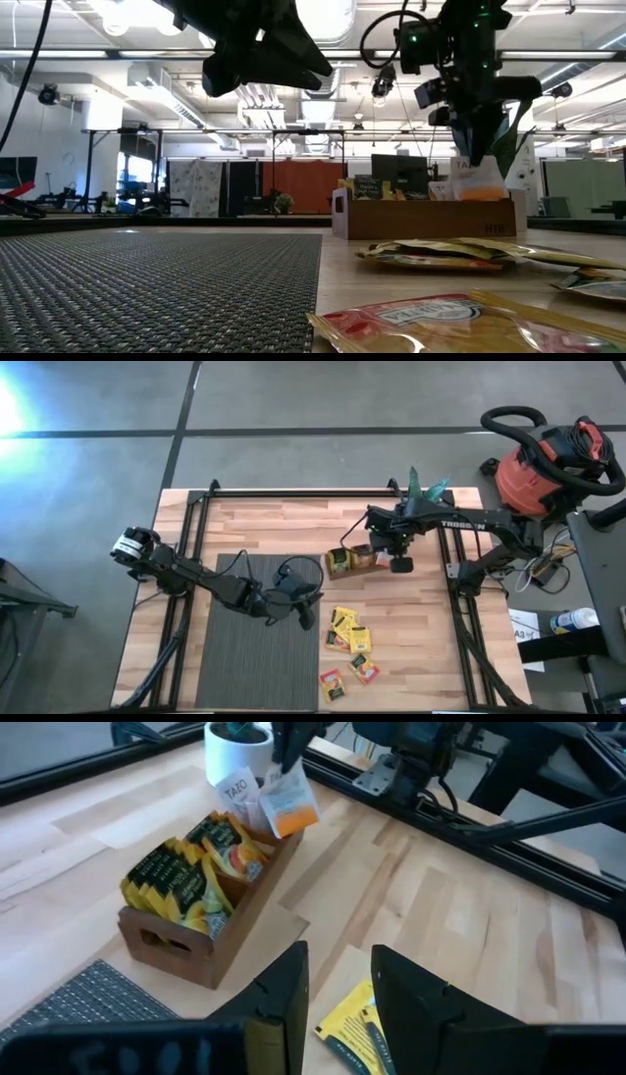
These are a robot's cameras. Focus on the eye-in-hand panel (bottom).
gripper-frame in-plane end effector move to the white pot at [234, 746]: left 12 cm; up 10 cm
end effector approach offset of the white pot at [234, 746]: 37 cm
